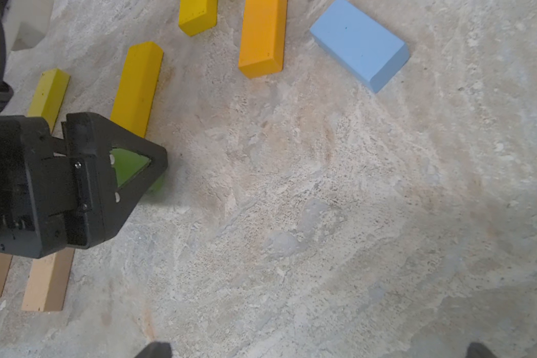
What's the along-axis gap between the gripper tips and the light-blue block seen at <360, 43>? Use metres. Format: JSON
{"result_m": 0.148}

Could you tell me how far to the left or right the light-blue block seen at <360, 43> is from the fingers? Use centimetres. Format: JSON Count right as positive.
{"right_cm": 2.6}

